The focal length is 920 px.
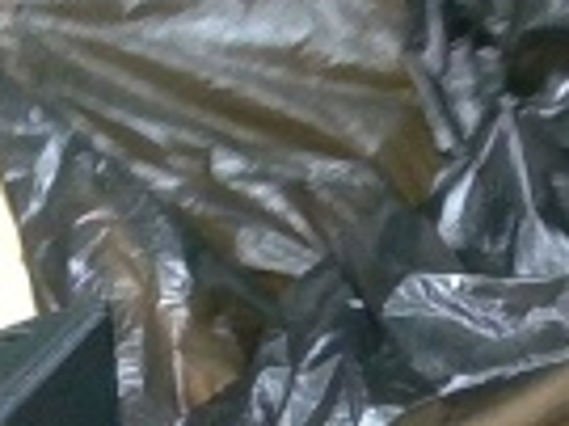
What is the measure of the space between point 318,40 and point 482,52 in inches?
1.23

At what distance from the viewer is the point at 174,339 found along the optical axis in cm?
13.7

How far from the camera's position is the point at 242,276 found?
0.482ft

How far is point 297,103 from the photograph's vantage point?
0.17m

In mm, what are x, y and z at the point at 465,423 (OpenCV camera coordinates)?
(19, 22, 92)

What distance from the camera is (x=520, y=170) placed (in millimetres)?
129

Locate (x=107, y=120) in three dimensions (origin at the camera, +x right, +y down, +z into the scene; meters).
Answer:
(-0.032, -0.016, 0.176)

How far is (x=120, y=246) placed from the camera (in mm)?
156

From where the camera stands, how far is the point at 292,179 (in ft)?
0.54

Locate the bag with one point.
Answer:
[545,234]

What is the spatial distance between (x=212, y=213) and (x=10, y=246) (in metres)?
0.23

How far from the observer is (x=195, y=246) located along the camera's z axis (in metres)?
0.15

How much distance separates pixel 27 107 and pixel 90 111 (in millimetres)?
13

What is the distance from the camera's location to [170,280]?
145mm

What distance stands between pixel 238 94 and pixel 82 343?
3.62 inches
